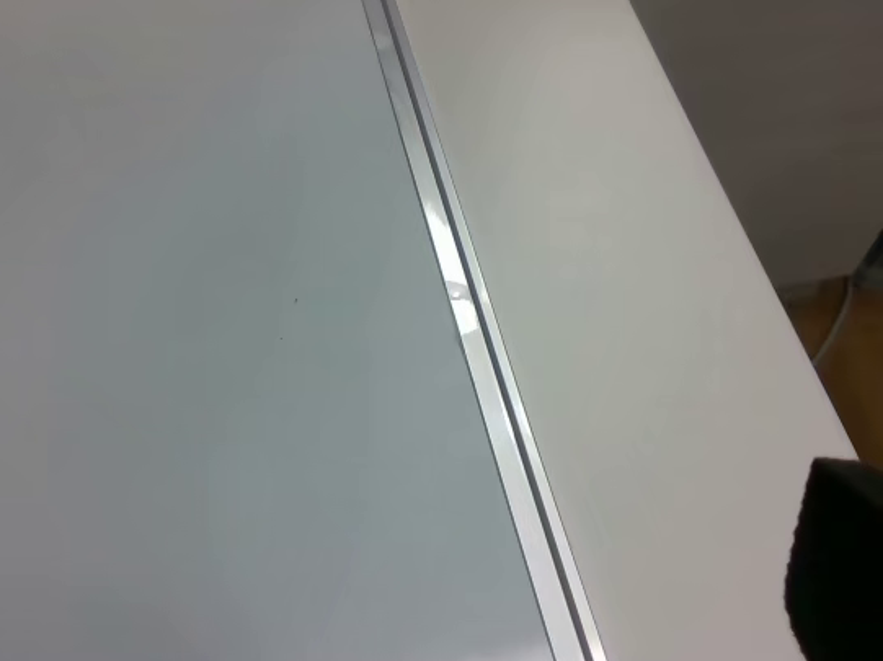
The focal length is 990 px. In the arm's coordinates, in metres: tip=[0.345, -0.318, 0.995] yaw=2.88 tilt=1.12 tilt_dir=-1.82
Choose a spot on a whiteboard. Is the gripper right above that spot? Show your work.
Whiteboard: at (144, 312)
Spot straight below the gripper: below the picture
Error right in the picture ≈ -0.093 m
Error up in the picture ≈ 0.228 m
Picture right, in the arm's axes = (cos(yaw), sin(yaw)) = (cos(2.88), sin(2.88)) = (-0.966, 0.259)
Picture up, in the arm's axes = (-sin(yaw), cos(yaw)) = (-0.259, -0.966)
Move = error right × picture right + error up × picture up = -0.093 × (-0.966, 0.259) + 0.228 × (-0.259, -0.966) = (0.031, -0.244) m
New position = tip + move = (0.345, -0.318) + (0.031, -0.244) = (0.376, -0.562) m
Length of the move = √(0.031² + (-0.244)²) = 0.246 m
Lined up (within 0.02 m)? 0.246 ≥ 0.02, so no
